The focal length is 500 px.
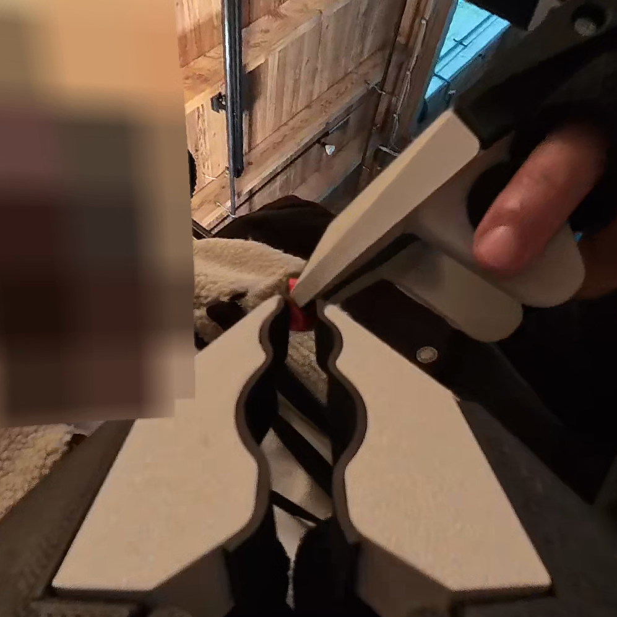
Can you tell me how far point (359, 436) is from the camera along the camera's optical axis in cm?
8.6

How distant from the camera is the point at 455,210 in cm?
14.2

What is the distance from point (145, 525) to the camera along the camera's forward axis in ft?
0.226

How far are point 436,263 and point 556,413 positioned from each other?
0.239m

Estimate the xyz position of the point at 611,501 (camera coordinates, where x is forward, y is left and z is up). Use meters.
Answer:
(0.264, -0.166, -0.107)

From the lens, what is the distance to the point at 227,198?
15.935 feet

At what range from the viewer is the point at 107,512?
0.232 ft

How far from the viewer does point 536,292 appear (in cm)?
13.7

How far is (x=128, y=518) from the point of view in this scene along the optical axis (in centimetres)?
7.0

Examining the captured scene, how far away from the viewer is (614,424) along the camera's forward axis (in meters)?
0.319

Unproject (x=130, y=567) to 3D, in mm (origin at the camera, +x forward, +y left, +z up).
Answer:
(63, 24, -35)

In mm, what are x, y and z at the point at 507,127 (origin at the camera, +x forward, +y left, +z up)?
(135, -51, 46)

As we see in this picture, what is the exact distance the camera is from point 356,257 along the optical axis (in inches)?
5.54
